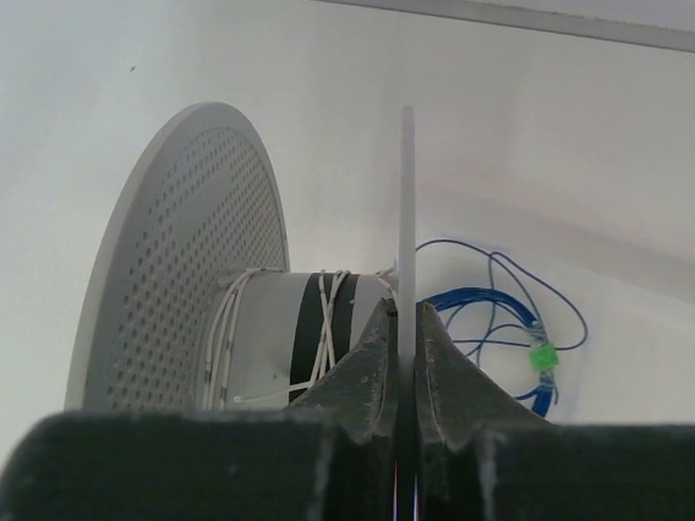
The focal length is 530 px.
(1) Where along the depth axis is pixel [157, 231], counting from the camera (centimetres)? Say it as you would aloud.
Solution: Thirteen centimetres.
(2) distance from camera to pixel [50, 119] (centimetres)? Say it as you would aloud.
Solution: Forty-nine centimetres.
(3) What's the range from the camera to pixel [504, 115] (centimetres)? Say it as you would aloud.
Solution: Forty-three centimetres.
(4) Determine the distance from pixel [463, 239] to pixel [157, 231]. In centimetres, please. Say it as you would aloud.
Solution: Thirty-one centimetres.
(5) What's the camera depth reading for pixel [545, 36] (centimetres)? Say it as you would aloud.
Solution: Forty-five centimetres.
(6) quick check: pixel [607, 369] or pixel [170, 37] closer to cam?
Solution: Pixel [607, 369].
